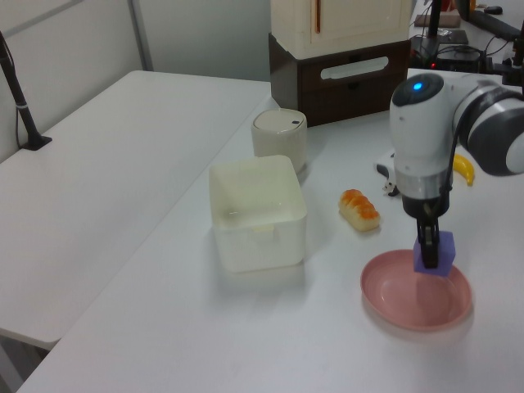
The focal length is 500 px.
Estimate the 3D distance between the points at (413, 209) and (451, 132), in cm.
14.5
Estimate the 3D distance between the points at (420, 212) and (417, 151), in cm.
13.0
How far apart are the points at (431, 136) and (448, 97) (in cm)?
5.7
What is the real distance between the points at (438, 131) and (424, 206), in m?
0.145
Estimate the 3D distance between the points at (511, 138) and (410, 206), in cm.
21.2
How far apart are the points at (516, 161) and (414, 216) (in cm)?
20.5
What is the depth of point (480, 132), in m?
0.666
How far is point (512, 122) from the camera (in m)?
0.633
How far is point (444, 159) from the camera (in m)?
0.739
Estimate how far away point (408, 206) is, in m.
0.813
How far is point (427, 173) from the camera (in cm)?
74.3
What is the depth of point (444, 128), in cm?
70.0
